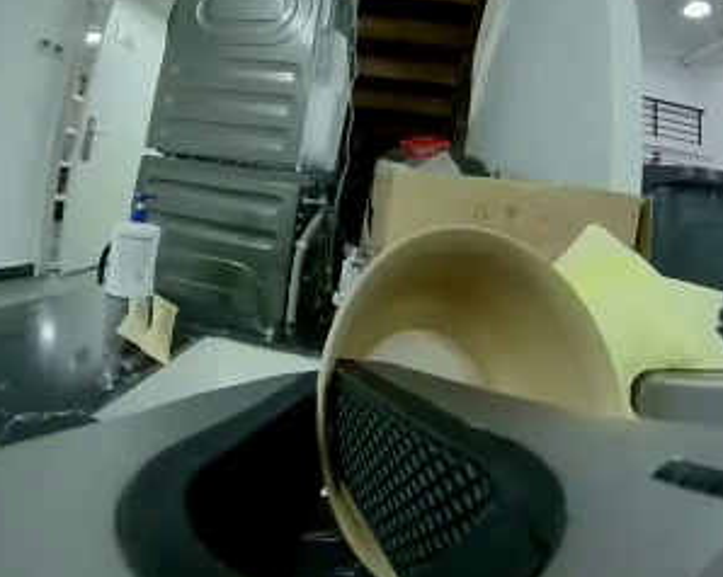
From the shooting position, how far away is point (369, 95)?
7.128 feet

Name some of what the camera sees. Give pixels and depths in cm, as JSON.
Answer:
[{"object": "bowl", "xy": [493, 321], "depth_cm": 15.4}]

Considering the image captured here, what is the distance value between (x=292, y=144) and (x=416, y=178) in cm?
40.0

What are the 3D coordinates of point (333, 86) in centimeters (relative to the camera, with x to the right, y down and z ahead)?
(-7.9, -59.3, 96.1)

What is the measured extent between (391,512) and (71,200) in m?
2.828

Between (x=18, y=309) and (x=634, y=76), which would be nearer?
(x=18, y=309)

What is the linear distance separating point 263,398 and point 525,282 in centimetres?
10.7

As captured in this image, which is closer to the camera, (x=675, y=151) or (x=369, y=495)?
(x=369, y=495)

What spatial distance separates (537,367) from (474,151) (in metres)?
2.409

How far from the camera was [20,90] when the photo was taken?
1.377 metres

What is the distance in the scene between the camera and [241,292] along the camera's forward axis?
96.5 cm

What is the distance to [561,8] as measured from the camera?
3.163 ft

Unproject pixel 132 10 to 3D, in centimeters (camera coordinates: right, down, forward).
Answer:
(-172.0, -195.0, 186.5)

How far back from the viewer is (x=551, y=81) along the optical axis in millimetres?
1114

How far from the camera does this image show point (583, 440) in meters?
0.064

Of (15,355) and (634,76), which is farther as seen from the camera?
(634,76)

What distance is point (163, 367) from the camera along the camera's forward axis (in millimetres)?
453

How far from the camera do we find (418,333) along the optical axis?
0.151m
